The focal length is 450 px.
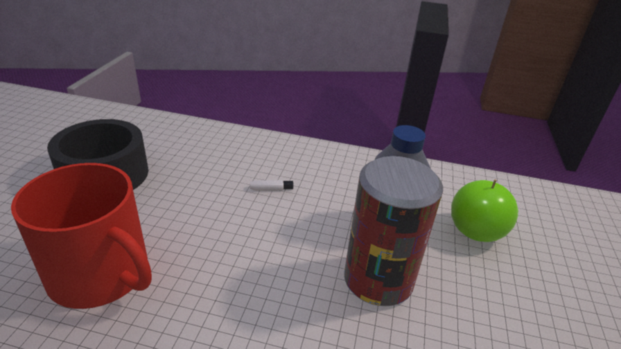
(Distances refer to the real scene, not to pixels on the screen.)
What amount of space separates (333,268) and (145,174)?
0.251 meters

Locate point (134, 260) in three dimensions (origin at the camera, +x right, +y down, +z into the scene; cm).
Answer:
(-13.4, 6.5, 34.0)

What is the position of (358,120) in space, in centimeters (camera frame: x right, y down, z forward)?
(26.3, -29.7, 243.9)

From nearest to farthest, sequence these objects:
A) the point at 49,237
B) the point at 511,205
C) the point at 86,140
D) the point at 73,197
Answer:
the point at 49,237, the point at 73,197, the point at 511,205, the point at 86,140

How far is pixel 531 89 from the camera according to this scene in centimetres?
249.6

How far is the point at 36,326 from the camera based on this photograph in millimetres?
361

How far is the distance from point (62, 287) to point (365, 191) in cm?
25.5

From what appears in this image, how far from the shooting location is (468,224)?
45.0 cm

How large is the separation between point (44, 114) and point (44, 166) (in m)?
0.136

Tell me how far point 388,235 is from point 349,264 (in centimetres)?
6.6

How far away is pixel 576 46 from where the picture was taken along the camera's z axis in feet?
7.610

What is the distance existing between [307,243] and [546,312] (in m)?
0.230

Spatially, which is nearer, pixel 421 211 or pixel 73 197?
pixel 421 211

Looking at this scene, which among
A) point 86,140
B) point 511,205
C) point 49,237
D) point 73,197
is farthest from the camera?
point 86,140

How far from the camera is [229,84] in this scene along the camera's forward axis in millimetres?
2702

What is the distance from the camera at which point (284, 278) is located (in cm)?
41.7

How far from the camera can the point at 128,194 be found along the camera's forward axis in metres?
0.363

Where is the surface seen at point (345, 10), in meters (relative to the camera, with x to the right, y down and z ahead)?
(0.215, -1.005, 2.738)

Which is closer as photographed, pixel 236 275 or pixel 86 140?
pixel 236 275

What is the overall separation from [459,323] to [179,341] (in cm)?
23.7

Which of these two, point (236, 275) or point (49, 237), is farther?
point (236, 275)

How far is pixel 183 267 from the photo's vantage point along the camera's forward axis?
0.420m

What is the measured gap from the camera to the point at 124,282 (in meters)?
0.375
